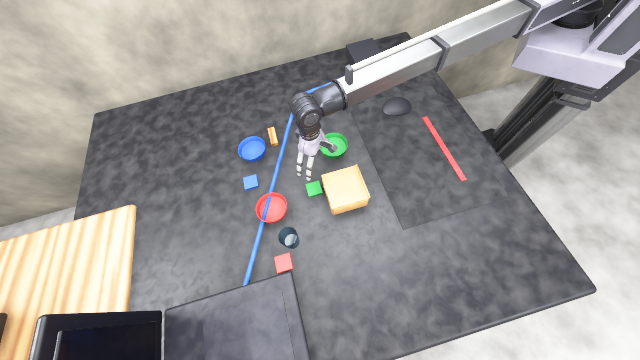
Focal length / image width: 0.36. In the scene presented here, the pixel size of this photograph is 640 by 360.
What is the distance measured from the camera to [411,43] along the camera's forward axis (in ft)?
2.050

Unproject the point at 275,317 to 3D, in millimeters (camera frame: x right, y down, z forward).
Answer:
(-127, 394, 707)

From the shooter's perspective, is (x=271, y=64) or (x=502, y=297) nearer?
(x=502, y=297)

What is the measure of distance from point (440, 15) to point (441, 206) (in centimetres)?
107.6

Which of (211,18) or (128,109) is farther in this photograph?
(128,109)

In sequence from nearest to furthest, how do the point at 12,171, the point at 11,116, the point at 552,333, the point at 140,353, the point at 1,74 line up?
the point at 140,353, the point at 1,74, the point at 11,116, the point at 552,333, the point at 12,171

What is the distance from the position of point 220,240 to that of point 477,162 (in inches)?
37.35

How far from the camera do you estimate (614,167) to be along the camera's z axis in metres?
1.611

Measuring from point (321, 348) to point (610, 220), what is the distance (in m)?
1.905

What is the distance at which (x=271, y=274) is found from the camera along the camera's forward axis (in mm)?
782

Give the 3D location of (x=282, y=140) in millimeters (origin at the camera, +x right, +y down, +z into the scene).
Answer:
(-154, -162, 1013)

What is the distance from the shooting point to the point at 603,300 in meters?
1.294

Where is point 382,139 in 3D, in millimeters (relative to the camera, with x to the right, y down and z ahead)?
(245, -159, 969)

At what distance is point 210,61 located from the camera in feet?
3.828

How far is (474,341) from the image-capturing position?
1262mm

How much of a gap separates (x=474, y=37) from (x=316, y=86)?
636mm

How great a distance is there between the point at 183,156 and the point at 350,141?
68.7 centimetres

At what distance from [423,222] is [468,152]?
1.097 ft

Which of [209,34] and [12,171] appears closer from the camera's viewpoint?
[209,34]

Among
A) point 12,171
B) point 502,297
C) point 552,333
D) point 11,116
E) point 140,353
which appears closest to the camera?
point 140,353

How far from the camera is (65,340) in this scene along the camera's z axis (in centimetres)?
46.5

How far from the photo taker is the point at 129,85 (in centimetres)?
116.0

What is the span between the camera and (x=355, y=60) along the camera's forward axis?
1074 millimetres
